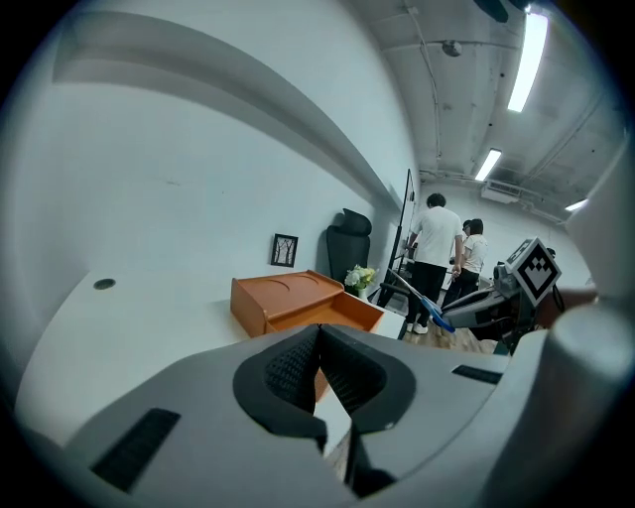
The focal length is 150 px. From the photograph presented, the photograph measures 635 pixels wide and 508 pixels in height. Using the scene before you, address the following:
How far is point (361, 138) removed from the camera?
2.754 feet

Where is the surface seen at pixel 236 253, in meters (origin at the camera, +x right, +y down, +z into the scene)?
(-0.352, 0.003, 0.594)

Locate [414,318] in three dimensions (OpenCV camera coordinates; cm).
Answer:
(122.8, 85.5, 165.1)

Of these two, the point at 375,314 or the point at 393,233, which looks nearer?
the point at 375,314

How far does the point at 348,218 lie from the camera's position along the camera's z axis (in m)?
1.061

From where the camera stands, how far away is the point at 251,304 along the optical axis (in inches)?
9.76

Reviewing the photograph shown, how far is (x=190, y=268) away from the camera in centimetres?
45.5

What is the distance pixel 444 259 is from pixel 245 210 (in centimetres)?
189.8

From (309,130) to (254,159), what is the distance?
0.386 m

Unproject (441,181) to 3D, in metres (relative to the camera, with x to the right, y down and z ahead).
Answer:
(3.669, -2.163, 3.515)

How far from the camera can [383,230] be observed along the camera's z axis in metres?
2.116

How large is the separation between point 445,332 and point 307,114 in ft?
9.540

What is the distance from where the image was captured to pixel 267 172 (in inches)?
23.84

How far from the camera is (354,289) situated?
3.553ft

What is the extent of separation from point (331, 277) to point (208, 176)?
877mm

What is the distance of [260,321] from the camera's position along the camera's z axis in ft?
0.741

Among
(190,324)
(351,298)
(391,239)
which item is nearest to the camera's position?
(190,324)

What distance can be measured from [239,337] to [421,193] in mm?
5445

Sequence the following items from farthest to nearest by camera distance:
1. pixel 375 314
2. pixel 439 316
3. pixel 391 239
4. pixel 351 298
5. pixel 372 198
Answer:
pixel 391 239 → pixel 372 198 → pixel 351 298 → pixel 375 314 → pixel 439 316

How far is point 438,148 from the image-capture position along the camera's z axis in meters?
2.232

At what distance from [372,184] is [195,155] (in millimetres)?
1411

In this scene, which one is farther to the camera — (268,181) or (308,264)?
(308,264)

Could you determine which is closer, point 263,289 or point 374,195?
point 263,289
